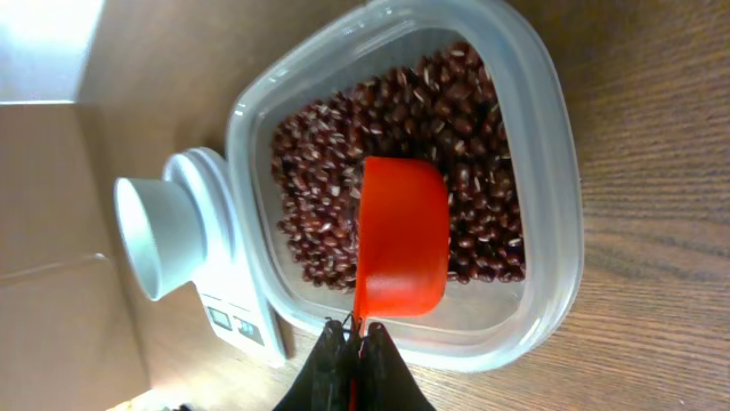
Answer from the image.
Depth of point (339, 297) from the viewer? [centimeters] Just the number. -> 18.1
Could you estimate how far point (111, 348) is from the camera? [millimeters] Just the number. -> 991
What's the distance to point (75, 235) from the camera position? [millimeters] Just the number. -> 961
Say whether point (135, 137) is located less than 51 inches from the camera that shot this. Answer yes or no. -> Yes
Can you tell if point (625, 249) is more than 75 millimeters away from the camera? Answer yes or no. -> Yes
